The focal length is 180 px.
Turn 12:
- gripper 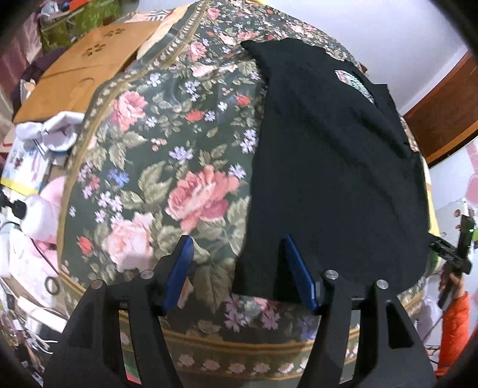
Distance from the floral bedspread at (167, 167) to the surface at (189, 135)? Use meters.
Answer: Approximately 0.049 m
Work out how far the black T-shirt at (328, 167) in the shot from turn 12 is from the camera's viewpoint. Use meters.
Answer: Approximately 0.148 m
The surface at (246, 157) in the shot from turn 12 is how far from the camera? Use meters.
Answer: Approximately 0.157 m
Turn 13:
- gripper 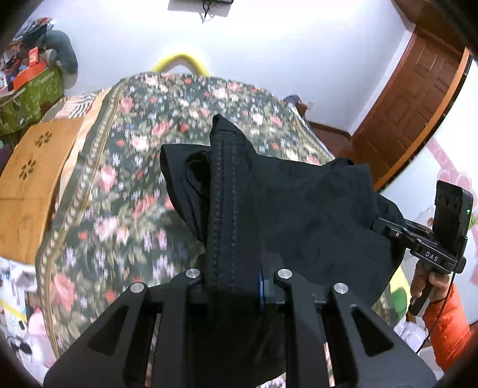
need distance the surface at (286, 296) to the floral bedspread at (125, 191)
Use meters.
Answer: Approximately 0.386 m
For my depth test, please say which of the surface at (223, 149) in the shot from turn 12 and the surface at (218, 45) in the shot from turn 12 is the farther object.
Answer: The surface at (218, 45) in the shot from turn 12
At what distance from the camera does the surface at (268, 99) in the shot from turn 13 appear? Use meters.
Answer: Approximately 0.637 m
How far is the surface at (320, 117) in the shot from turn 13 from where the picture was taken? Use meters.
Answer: Approximately 1.828 m
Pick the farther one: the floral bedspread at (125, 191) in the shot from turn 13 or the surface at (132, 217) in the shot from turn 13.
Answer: The floral bedspread at (125, 191) in the shot from turn 13
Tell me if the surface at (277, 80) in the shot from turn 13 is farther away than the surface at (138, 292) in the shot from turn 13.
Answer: Yes
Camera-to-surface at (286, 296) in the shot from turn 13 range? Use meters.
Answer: Approximately 0.066 m
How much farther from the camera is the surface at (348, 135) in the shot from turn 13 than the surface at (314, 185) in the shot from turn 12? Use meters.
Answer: 1.976 m
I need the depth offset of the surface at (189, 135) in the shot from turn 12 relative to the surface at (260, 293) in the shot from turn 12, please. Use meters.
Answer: Approximately 0.094 m
